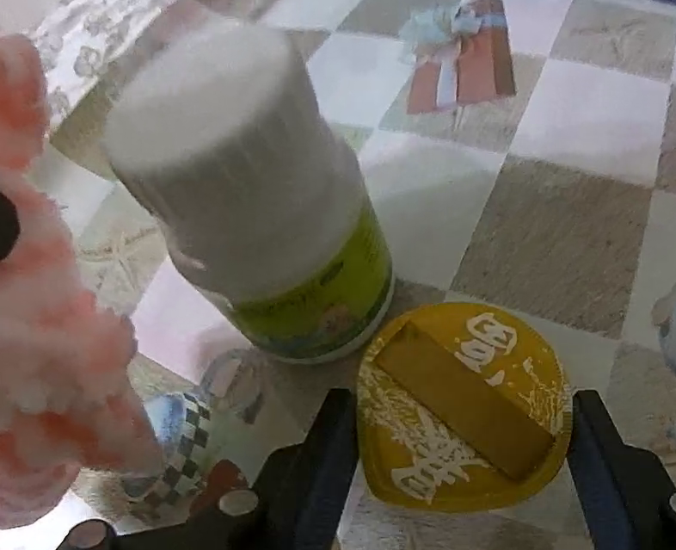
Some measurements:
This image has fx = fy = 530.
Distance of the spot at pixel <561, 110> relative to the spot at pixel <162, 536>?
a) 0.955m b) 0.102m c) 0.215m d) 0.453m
c
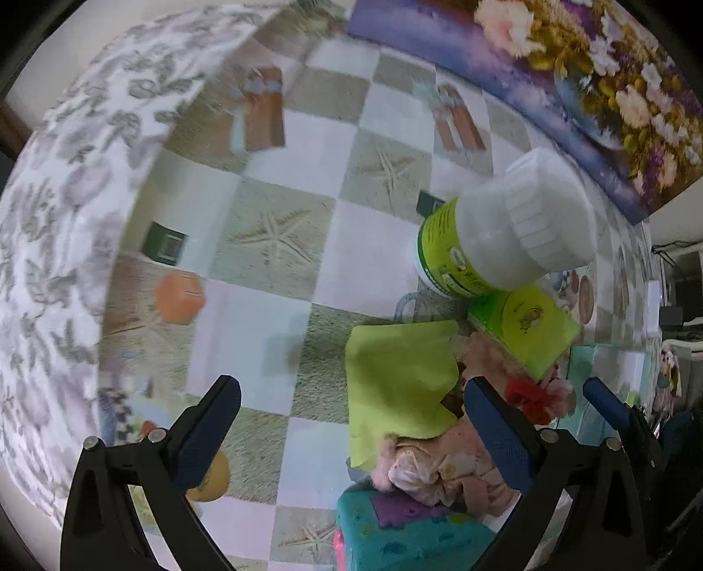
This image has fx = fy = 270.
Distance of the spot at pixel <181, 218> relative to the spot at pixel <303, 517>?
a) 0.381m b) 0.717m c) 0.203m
c
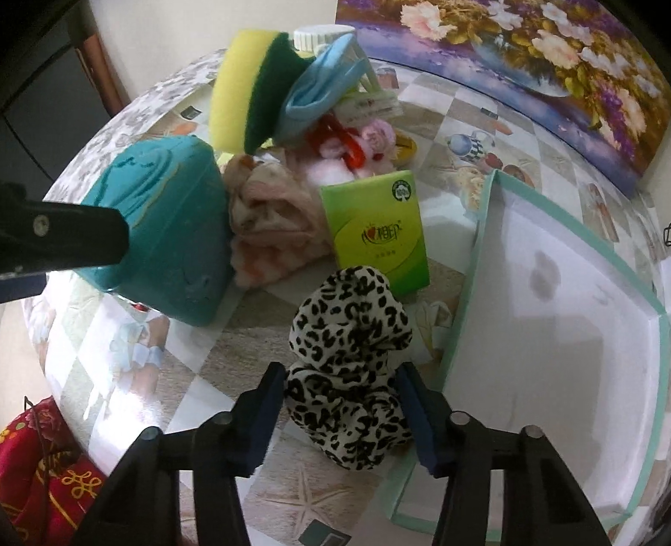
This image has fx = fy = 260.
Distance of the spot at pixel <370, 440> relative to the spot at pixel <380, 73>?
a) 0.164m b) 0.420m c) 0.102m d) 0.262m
b
